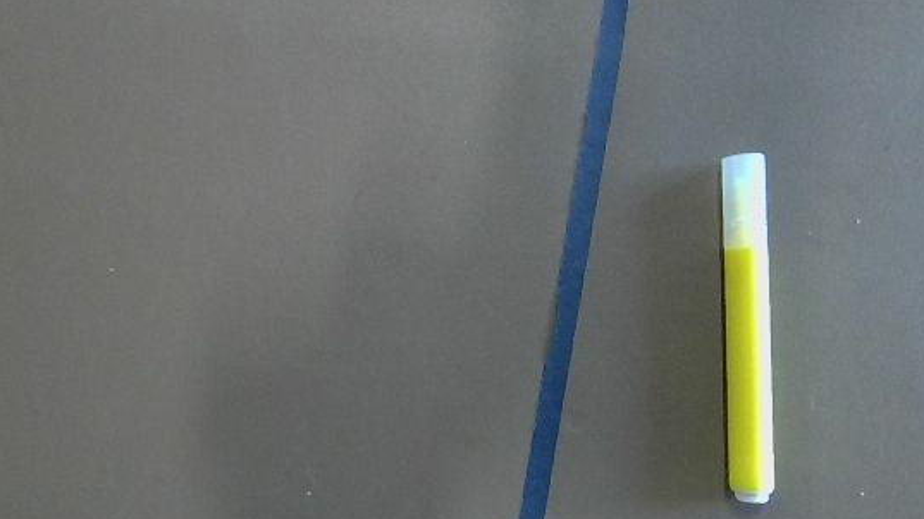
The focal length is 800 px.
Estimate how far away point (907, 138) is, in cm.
30.2
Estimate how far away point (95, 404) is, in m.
0.35
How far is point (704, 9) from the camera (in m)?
0.31
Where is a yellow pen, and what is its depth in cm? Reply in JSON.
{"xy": [747, 330], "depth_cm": 30.3}
